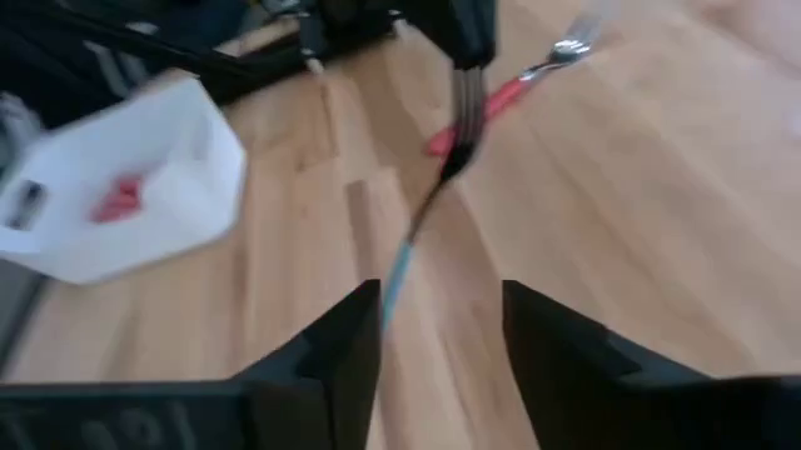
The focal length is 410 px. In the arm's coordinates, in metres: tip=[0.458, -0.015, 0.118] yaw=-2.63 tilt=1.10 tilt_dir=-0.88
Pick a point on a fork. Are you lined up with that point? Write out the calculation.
Fork: pixel (571, 48)
Where the gripper would land if lowered straight down: (511, 418)
Error right in the image ≈ 0.100 m
Error up in the image ≈ 0.284 m
Image right, in the arm's axes = (cos(yaw), sin(yaw)) = (cos(-2.63), sin(-2.63)) = (-0.872, -0.490)
Image up, in the arm's axes = (-sin(yaw), cos(yaw)) = (0.490, -0.872)
Move = error right × image right + error up × image up = 0.100 × (-0.872, -0.490) + 0.284 × (0.490, -0.872) = (0.052, -0.297) m
New position = tip + move = (0.458, -0.015) + (0.052, -0.297) = (0.510, -0.312) m
Length of the move = √(0.052² + (-0.297)²) = 0.302 m
Lined up (within 0.02 m)? 0.302 ≥ 0.02, so no
